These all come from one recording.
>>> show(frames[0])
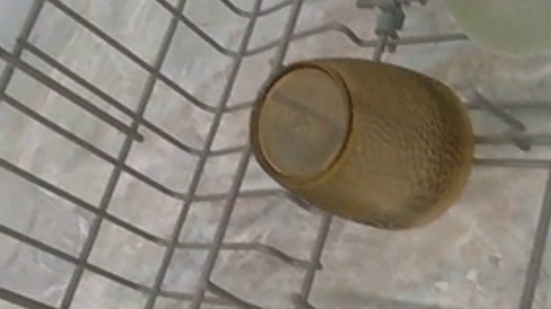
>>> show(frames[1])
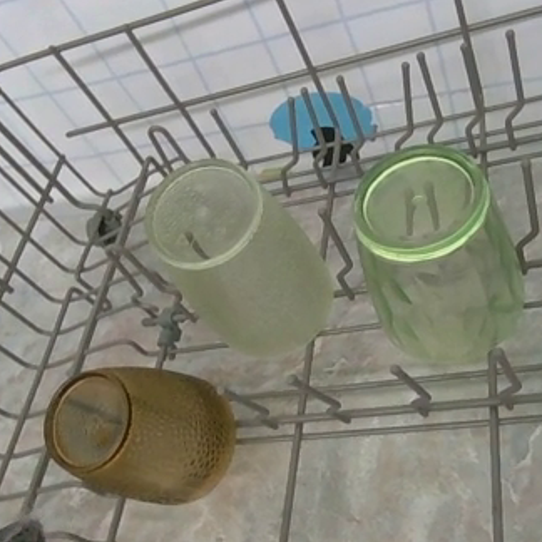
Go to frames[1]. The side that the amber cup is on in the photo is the left.
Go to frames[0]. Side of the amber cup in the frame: right.
